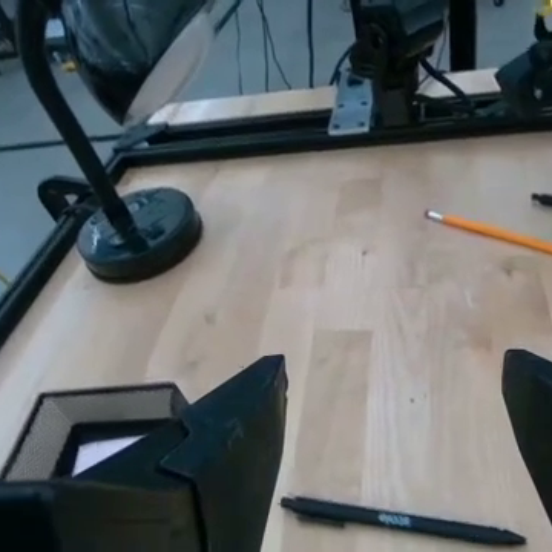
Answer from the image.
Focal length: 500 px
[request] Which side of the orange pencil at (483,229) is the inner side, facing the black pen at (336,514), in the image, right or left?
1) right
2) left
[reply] 2
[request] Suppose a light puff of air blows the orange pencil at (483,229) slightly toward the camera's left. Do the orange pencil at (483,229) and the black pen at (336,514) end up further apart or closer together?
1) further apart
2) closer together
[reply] 2
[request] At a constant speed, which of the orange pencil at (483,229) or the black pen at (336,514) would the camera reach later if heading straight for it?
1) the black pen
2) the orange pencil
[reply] 2
